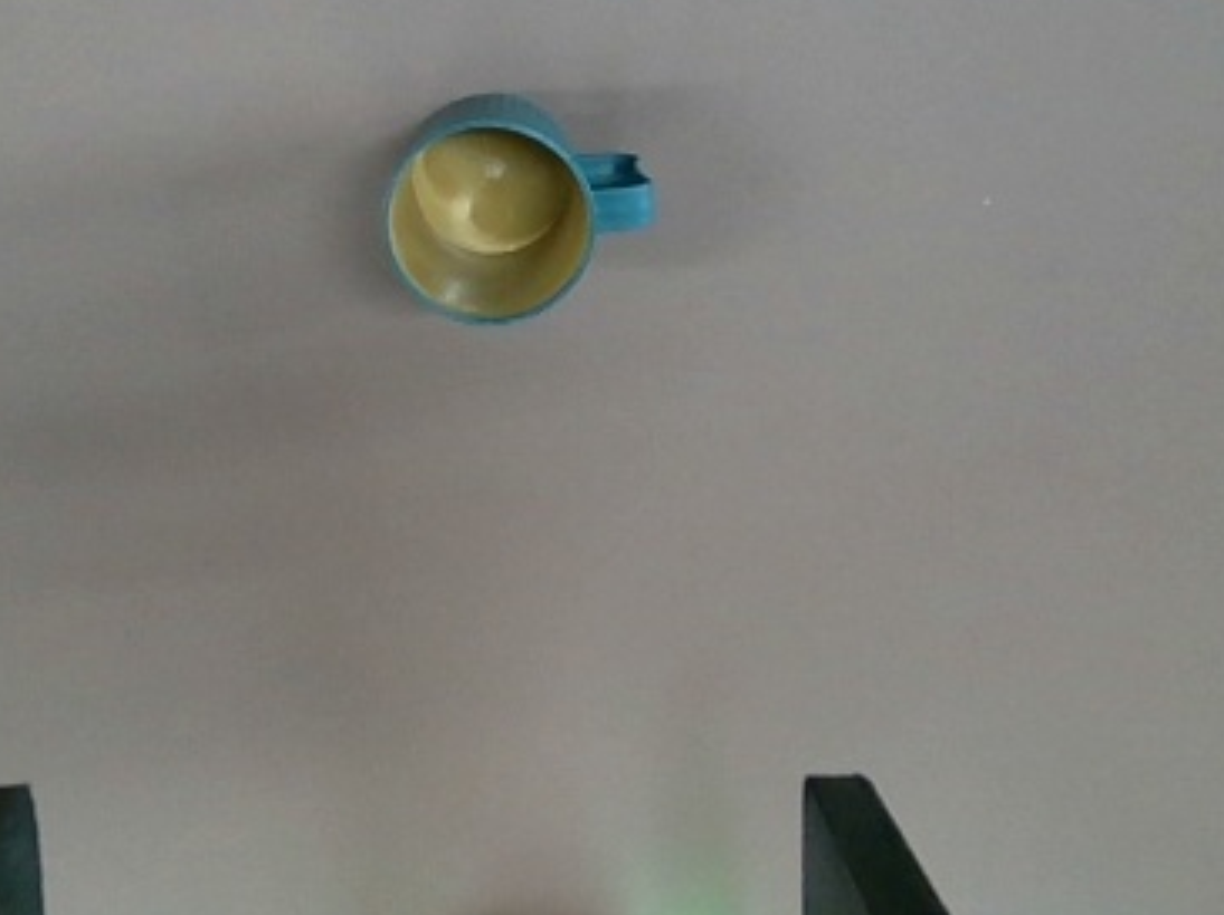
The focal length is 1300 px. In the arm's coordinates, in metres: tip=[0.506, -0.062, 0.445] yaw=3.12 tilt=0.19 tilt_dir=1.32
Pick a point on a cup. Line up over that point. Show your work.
Cup: pixel (501, 212)
Spot straight below the gripper: (515, 173)
Offset right in the picture ≈ -0.007 m
Offset up in the picture ≈ -0.018 m
Picture right, in the arm's axes = (cos(yaw), sin(yaw)) = (cos(3.12), sin(3.12)) = (-1.000, 0.022)
Picture up, in the arm's axes = (-sin(yaw), cos(yaw)) = (-0.022, -1.000)
Move = offset right × picture right + offset up × picture up = -0.007 × (-1.000, 0.022) + (-0.018) × (-0.022, -1.000) = (0.007, 0.018) m
Goal = tip + move = (0.506, -0.062) + (0.007, 0.018) = (0.513, -0.044) m
Length of the move = √(0.007² + 0.018²) = 0.019 m
Already lined up (within 0.02 m)? 0.019 < 0.02, so yes
